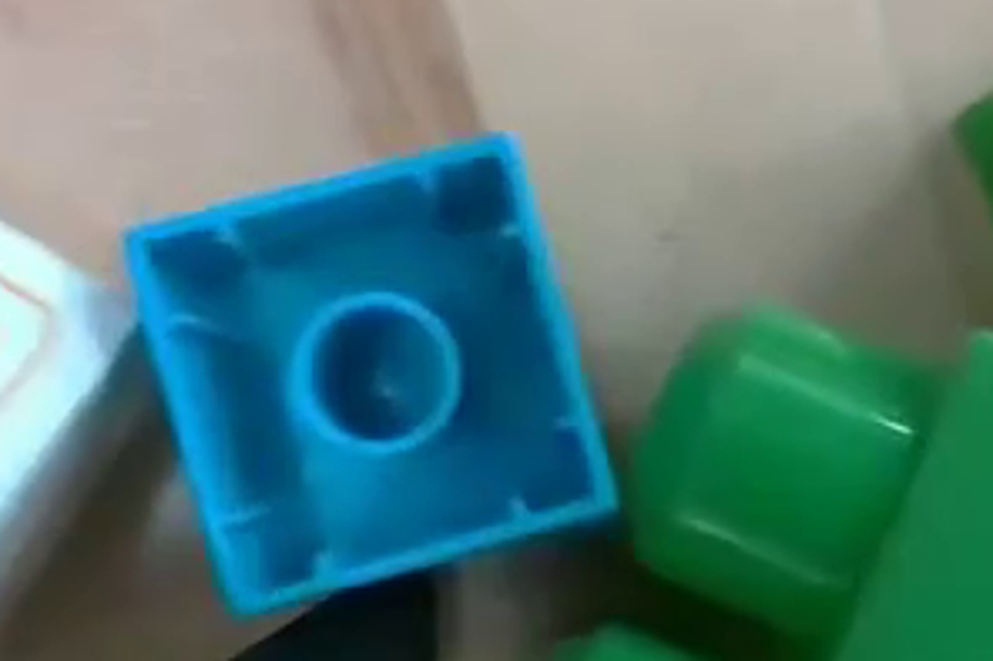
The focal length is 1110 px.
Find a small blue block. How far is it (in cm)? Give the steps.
Pixel: (353, 317)
Opposite edges: (174, 426), (569, 319)
Span in pixels = sqrt((569 - 174)**2 + (426 - 319)**2) = 409 px
Physical span ~ 3.3 cm
Depth = focal length * physical span / span in pixels = 1110 * 3.3 / 409 = 9.0 cm
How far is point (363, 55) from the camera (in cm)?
11.4
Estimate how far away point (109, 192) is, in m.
0.111
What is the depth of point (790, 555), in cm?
8.9
